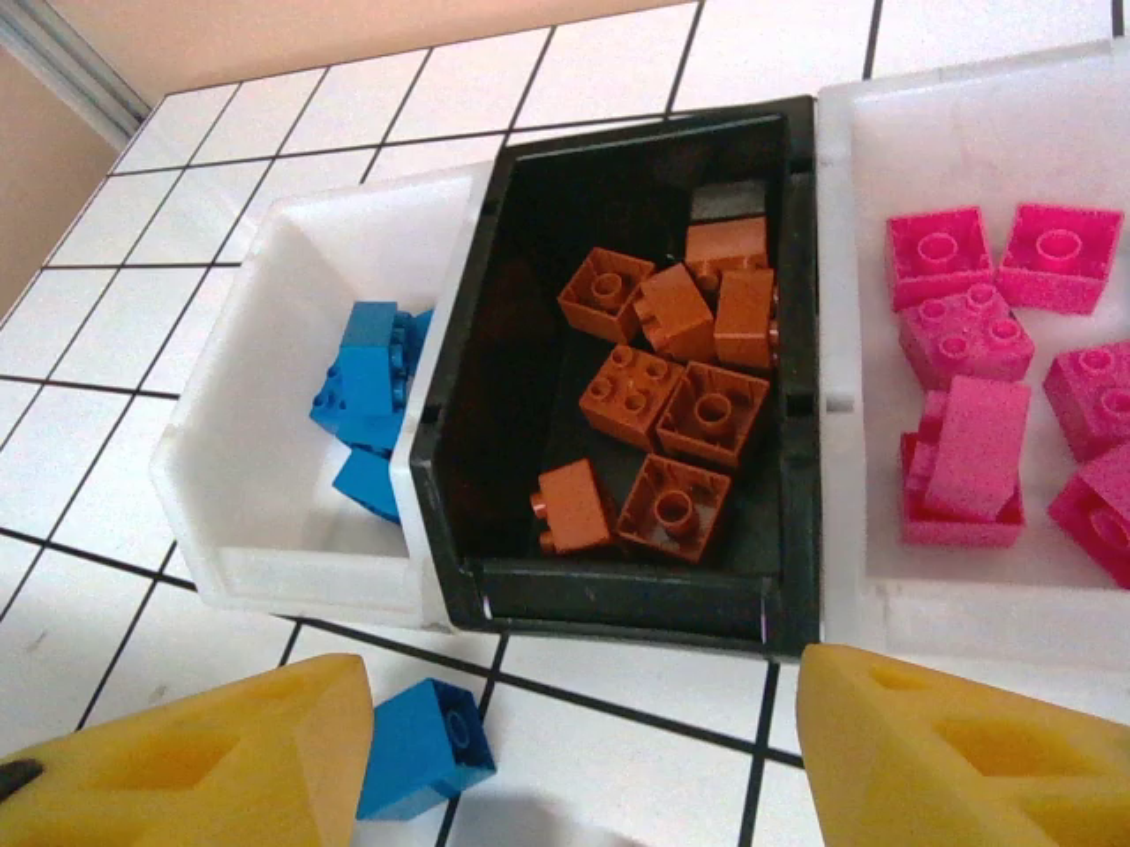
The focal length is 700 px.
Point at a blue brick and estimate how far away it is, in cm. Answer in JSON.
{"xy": [429, 754], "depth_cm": 22.5}
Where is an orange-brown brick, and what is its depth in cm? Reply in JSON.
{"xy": [629, 389], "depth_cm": 26.9}
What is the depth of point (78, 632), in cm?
35.1
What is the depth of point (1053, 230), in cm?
23.8
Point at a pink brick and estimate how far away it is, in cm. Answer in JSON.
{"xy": [966, 334], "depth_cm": 23.5}
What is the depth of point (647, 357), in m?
0.27
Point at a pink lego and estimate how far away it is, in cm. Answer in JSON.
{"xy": [1056, 260], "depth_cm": 23.3}
